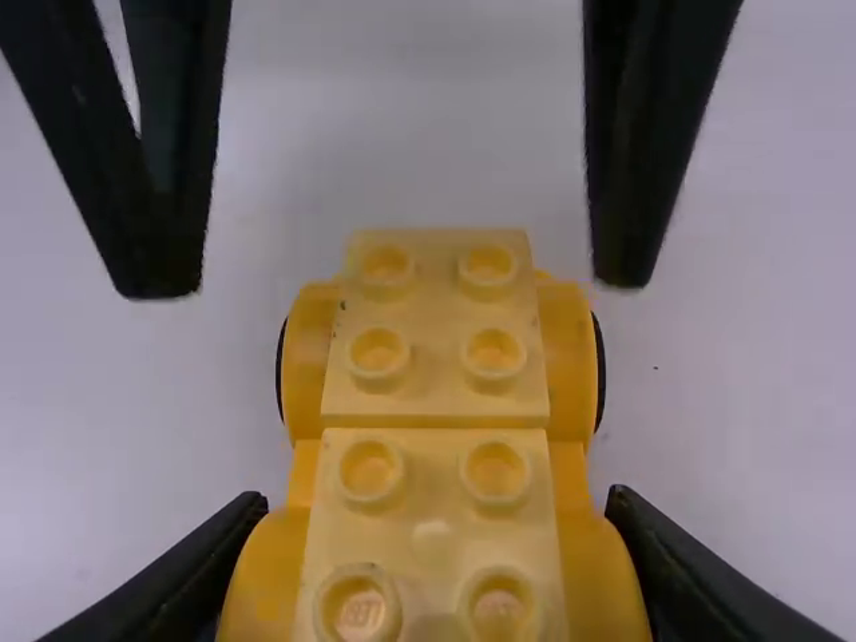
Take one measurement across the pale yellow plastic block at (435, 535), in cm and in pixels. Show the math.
Actual size ≈ 3.1 cm
Edges: (308, 535), (557, 535)
Size in pixels = 557 − 308 = 249 px
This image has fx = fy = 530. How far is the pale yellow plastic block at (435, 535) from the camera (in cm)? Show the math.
Distance from the camera = focal length × actual size / size in pixels = 530 × 3.1 / 249 = 6.6 cm
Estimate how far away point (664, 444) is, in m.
0.11
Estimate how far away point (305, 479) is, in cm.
8.5
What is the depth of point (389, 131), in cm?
18.1
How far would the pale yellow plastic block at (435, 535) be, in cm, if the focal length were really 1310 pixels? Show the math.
Distance from the camera = focal length × actual size / size in pixels = 1310 × 3.1 / 249 = 16.3 cm
